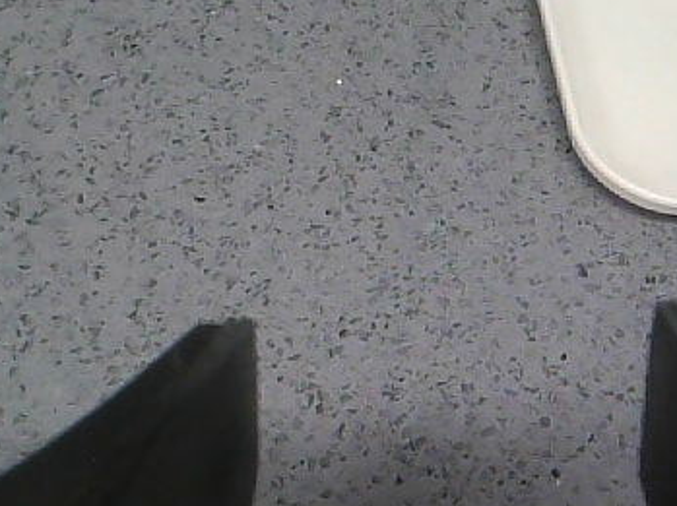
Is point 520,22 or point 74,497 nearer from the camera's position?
point 74,497

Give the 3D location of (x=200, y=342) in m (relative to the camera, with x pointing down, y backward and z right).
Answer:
(0.010, -0.112, -0.015)

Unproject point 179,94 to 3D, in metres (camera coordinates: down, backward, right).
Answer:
(-0.051, -0.306, -0.050)

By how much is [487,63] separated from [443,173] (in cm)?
4.8

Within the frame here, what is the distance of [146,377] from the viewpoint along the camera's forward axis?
10.4 cm

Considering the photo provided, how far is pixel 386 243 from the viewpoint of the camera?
0.925 ft

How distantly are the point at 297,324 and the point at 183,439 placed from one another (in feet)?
0.568

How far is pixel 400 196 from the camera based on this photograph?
0.289 meters

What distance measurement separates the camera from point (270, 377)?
0.263 m

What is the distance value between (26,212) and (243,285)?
66mm

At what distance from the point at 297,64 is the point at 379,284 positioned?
8.3 centimetres

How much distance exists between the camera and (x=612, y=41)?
0.317 m

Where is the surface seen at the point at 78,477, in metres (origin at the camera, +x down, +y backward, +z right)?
(0.018, -0.084, -0.021)

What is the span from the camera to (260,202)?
0.288 m

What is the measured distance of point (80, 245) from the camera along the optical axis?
28.1cm

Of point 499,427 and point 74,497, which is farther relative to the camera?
point 499,427

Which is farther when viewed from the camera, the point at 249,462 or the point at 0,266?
the point at 0,266

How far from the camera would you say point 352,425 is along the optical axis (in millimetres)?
257

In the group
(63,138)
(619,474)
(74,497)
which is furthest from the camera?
(63,138)

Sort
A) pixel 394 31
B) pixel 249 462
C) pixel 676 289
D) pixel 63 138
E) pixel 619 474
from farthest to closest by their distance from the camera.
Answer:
pixel 394 31 → pixel 63 138 → pixel 676 289 → pixel 619 474 → pixel 249 462

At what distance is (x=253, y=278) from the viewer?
0.277 metres

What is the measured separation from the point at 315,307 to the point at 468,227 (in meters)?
0.052

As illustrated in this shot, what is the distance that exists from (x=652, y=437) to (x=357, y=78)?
214mm
